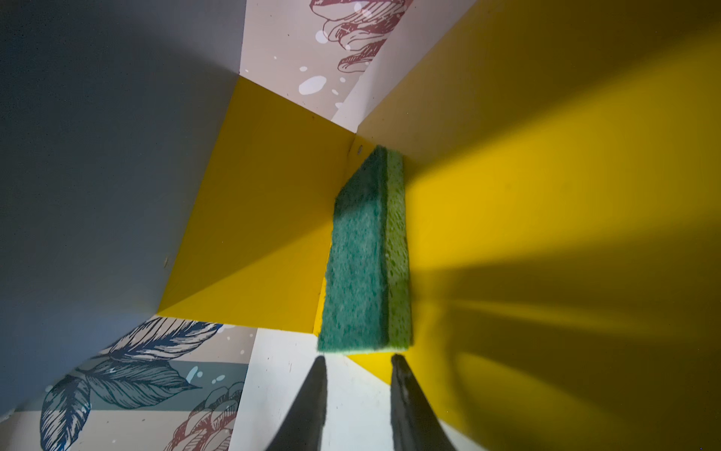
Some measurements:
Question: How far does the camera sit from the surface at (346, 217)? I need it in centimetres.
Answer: around 18.4 centimetres

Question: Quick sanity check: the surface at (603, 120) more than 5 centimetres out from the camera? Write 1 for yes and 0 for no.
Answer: 1

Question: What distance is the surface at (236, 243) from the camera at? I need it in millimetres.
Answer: around 213 millimetres

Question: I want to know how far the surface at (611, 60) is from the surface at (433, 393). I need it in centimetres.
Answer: around 12.4 centimetres

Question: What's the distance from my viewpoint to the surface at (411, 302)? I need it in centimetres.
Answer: around 12.7 centimetres

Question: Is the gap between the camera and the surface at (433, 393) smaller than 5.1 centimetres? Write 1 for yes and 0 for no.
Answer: 0

